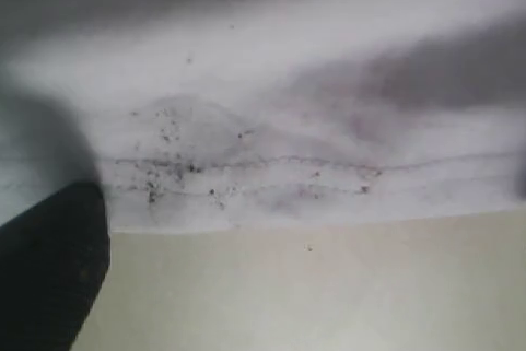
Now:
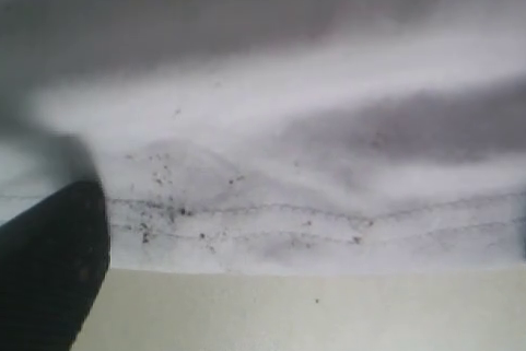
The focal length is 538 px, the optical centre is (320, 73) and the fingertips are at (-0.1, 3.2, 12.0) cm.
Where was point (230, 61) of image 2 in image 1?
[235, 9]
